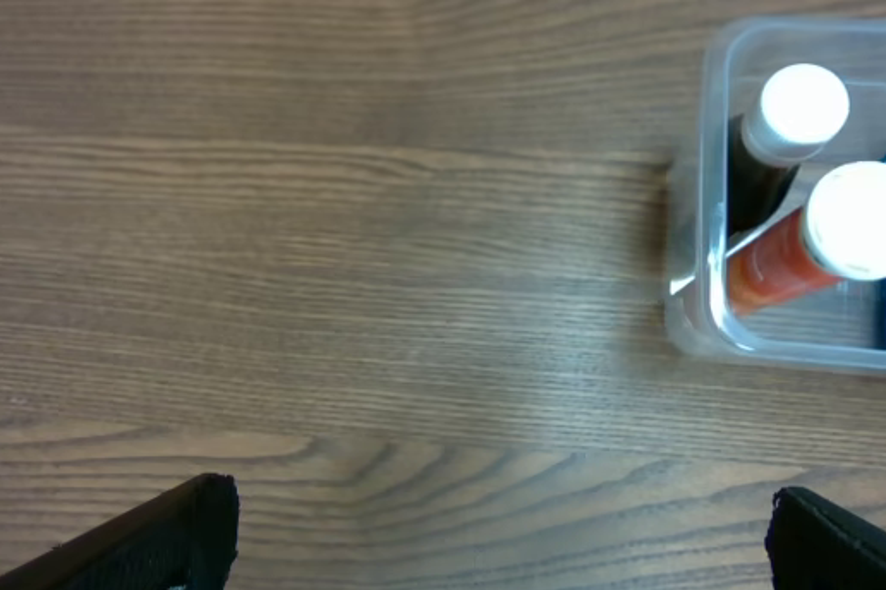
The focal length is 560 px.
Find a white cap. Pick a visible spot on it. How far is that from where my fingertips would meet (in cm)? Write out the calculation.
Where the fingertips would meet: pixel (497, 507), depth ≈ 9.5 cm
White cap: pixel (795, 119), depth ≈ 18.6 cm
Ahead = object depth − fingertip depth = 18.6 − 9.5 = 9.1 cm
Right of the fingertips ≈ 10.0 cm
Down from the fingertips ≈ -9.8 cm
Straight-line distance = √(ahead² + right² + down²) = √(9.1² + 10.0² + (-9.8)²) = 16.7 cm
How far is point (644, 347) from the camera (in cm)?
29.0
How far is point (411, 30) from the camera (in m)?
0.32
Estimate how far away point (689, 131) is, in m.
0.31
